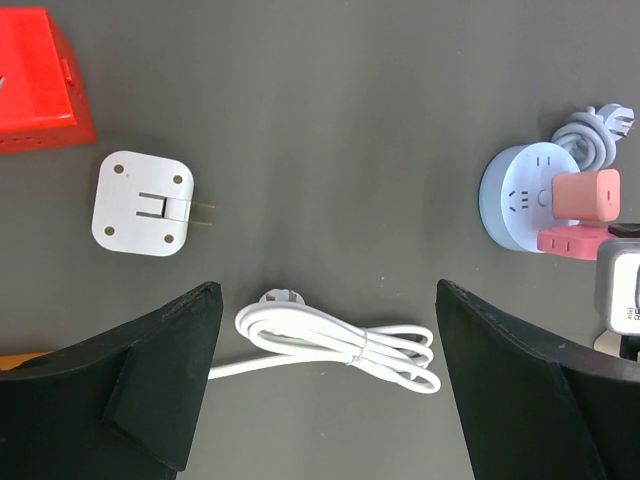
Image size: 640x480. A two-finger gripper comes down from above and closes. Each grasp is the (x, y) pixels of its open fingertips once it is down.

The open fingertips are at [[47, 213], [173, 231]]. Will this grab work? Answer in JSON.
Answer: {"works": false, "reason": "finger_hits_object"}

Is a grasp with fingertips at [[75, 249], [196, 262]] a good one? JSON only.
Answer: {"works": false, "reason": "slips"}

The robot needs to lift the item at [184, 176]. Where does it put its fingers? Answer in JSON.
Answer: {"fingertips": [[80, 205], [206, 207]]}

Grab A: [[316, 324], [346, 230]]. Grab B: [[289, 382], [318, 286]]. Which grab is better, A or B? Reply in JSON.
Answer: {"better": "B", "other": "finger_hits_object"}

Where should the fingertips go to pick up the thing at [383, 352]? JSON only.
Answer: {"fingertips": [[330, 373], [344, 301]]}

